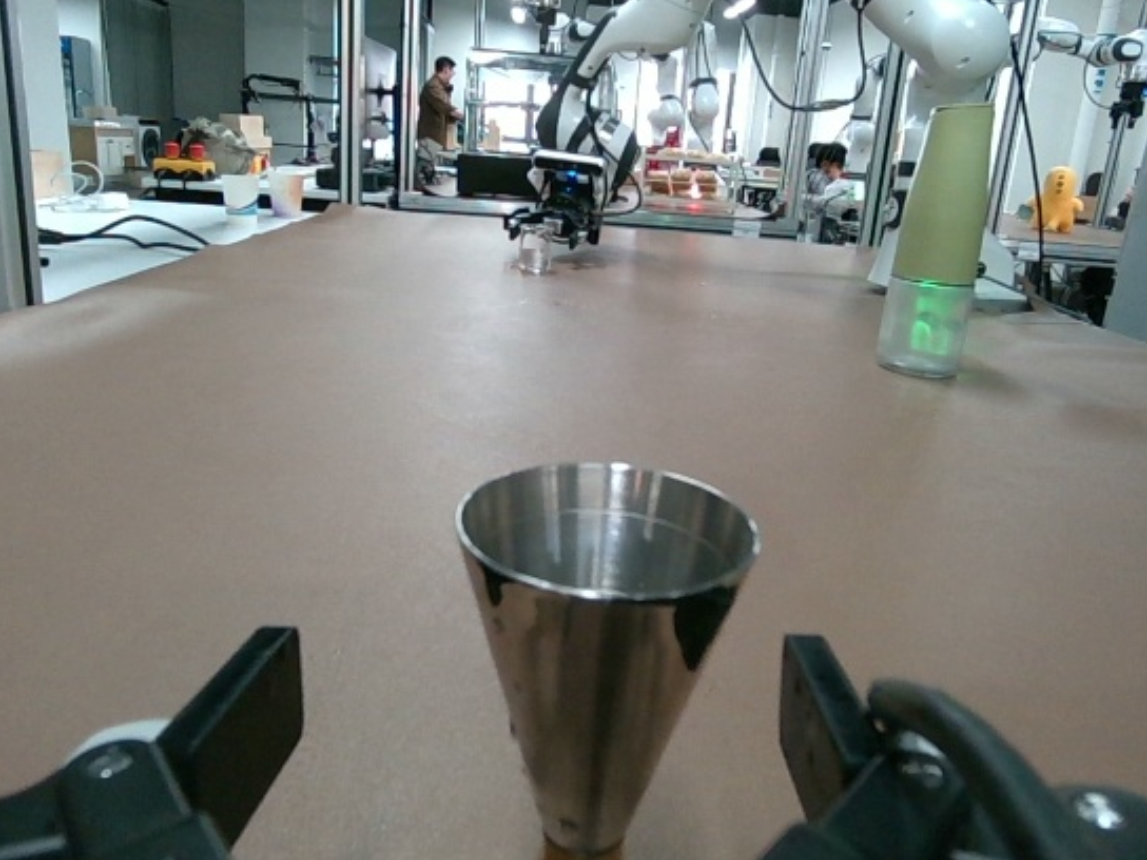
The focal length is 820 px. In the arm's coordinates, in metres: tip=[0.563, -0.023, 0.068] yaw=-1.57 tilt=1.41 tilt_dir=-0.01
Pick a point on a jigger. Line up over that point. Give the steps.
Jigger: at (608, 568)
Going straight down, the gripper lands at: (541, 673)
Offset right in the picture: about 0.011 m
Offset up in the picture: about -0.012 m, after correcting for the viewing angle (in raw pixels, the point is above the landing spot)
Picture right, in the arm's axes = (cos(yaw), sin(yaw)) = (cos(-1.57), sin(-1.57)) = (0.001, -1.000)
Picture up, in the arm's axes = (-sin(yaw), cos(yaw)) = (1.000, 0.001)
Move = offset right * picture right + offset up * picture up = 0.011 * (0.001, -1.000) + (-0.012) * (1.000, 0.001) = (-0.012, -0.011) m
Goal = tip + move = (0.563, -0.023) + (-0.012, -0.011) = (0.551, -0.034) m
Length of the move = sqrt((-0.012)^2 + (-0.011)^2) = 0.016 m
Lined up already (within 0.02 m)? 0.016 < 0.02, so yes
